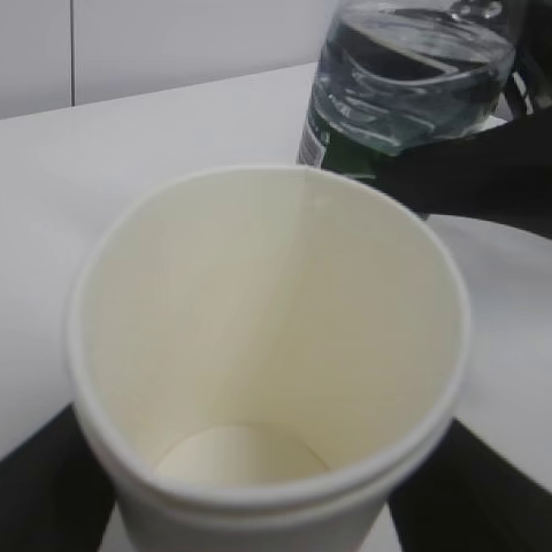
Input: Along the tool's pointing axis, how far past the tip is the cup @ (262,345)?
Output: Approximately 0.024 m.
